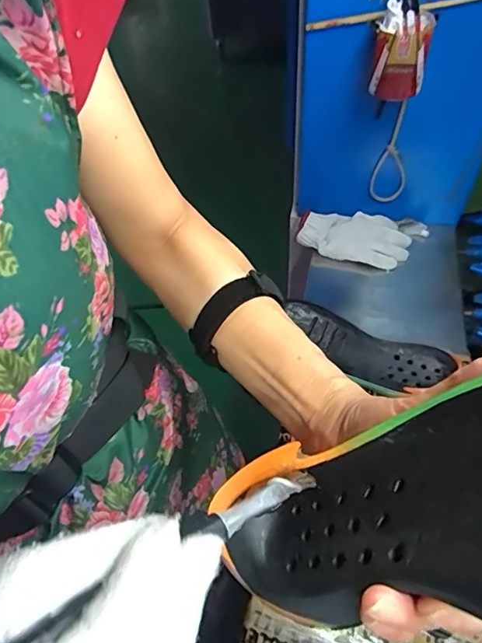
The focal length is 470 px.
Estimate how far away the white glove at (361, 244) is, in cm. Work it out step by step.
Opposite edges: (300, 225), (408, 247)
True size ≈ 19.1 cm
Size in pixels = √((408 − 300)² + (247 − 225)²) = 110 px
Depth = focal length × true size ÷ size in pixels = 470 × 19.1 ÷ 110 = 81.6 cm
